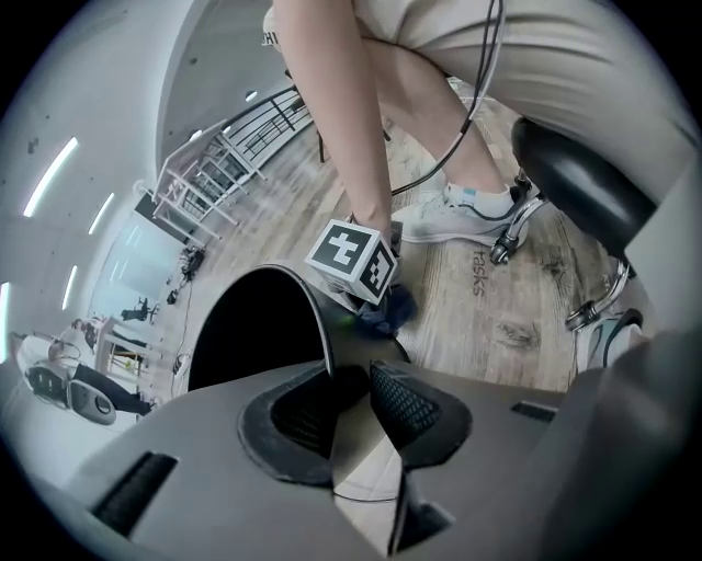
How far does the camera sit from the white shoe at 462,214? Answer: The white shoe at 462,214 sits about 26.5 centimeters away.
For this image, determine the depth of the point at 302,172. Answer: Around 105.6 centimeters.
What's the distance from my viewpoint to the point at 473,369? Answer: I'd say 22.3 centimeters.
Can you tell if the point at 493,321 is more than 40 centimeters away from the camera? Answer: no
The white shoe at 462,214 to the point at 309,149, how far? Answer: That's roughly 171.7 centimeters.
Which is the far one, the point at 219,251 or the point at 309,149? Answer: The point at 309,149 sits farther back.
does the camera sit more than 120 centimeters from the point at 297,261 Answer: no
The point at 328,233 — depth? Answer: It's 18.7 centimeters away.
